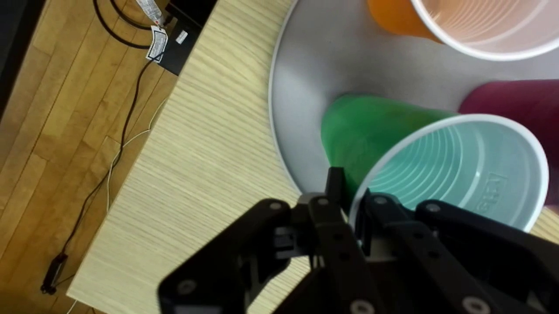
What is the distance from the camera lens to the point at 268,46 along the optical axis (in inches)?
9.56

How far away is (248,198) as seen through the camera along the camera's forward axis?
0.916 ft

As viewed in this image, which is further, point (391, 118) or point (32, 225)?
point (32, 225)

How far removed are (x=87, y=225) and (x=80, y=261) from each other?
153 mm

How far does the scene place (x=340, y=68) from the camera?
243mm

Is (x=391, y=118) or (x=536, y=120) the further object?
(x=536, y=120)

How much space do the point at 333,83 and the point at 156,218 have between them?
19.2 centimetres

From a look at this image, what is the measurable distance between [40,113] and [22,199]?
1.026 ft

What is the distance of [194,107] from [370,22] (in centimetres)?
14.9

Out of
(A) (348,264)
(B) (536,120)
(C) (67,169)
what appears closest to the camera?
(A) (348,264)

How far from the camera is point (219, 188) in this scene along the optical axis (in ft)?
0.907

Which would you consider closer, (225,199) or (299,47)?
(299,47)

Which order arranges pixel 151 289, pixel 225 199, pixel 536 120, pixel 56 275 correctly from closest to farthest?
pixel 536 120 < pixel 225 199 < pixel 151 289 < pixel 56 275

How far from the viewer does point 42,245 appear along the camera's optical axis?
111.2 cm

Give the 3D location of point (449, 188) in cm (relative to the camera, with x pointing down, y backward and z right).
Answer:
(2.1, -19.1, 10.0)

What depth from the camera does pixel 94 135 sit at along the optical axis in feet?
3.284

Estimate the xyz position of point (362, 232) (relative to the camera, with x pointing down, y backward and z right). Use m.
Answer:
(0.033, -0.134, 0.034)

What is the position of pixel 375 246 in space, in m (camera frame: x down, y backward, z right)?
(0.035, -0.118, 0.035)

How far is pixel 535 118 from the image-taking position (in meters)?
0.177

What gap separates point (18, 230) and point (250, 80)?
126.1 cm

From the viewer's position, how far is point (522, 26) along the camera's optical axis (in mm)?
151

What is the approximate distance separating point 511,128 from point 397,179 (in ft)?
0.276

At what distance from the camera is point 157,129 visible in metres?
0.261
